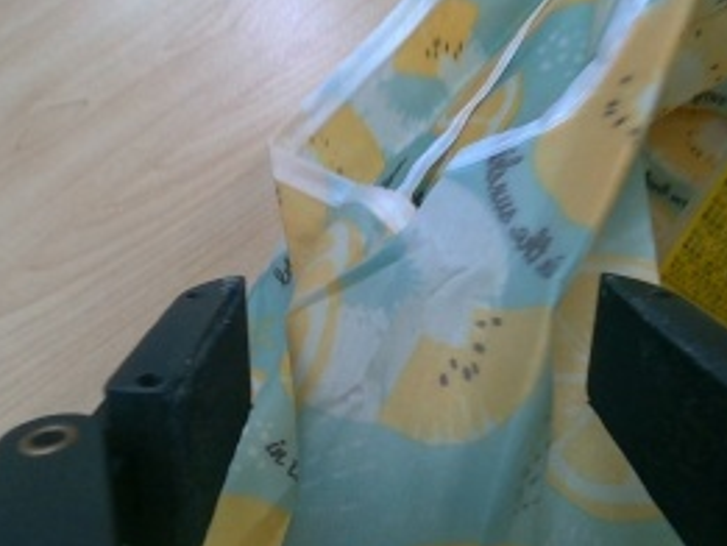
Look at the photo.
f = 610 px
### Depth estimate for the spot at [115, 126], please. Reply in plain English.
Its depth is about 8.8 in.

### Given the spot at [40, 438] and the spot at [9, 23], return the one closer to the camera. Reply in plain English.
Looks like the spot at [40, 438].

### Camera distance of the spot at [681, 369]? Reply in plain English.
3.0 in or so.

### What is the distance between the camera and the spot at [110, 110]? Reply in plain English.
9.0 in, roughly.

